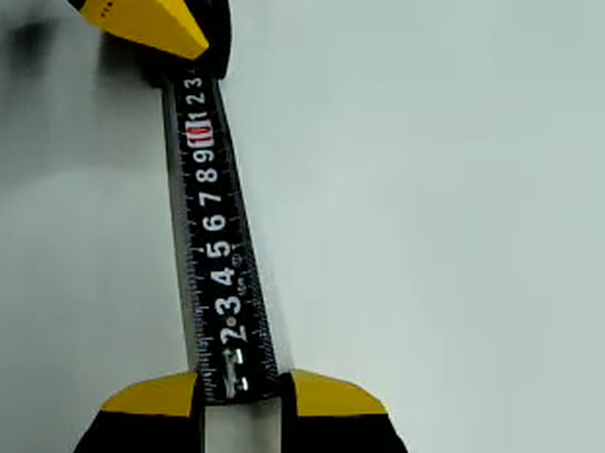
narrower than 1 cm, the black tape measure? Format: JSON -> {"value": false}
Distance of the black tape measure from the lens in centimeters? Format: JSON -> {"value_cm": 12.0}
